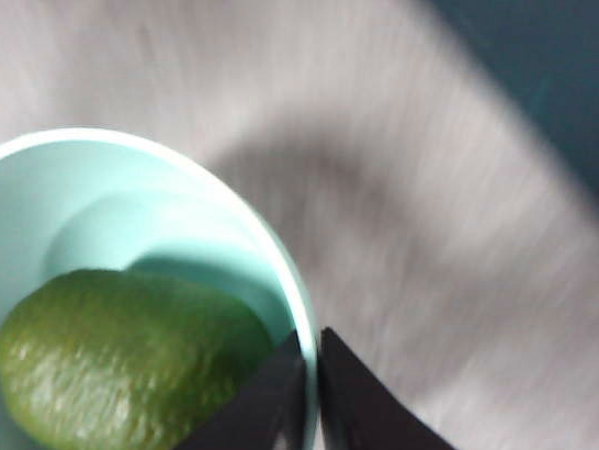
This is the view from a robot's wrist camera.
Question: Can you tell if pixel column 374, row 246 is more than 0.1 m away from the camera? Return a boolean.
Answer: True

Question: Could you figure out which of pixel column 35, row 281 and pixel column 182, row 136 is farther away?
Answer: pixel column 182, row 136

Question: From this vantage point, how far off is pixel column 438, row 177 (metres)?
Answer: 0.177

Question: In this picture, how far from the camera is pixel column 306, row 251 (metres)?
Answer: 0.188

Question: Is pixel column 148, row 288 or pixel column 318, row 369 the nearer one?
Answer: pixel column 318, row 369

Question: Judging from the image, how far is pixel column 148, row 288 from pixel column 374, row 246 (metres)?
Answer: 0.081

